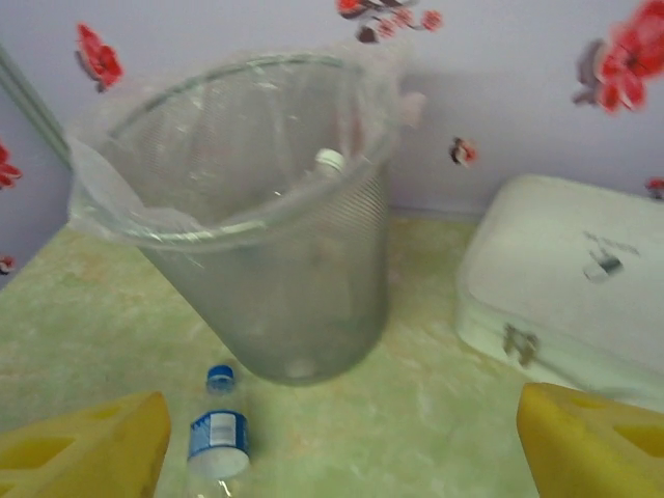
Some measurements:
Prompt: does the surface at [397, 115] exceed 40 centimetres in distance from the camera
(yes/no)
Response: No.

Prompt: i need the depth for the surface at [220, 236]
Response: 25.1 centimetres.

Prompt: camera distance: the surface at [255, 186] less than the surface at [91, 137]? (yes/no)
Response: No.

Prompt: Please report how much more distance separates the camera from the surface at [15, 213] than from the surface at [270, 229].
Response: 48.9 centimetres.

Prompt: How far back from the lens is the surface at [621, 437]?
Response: 6.7 centimetres.

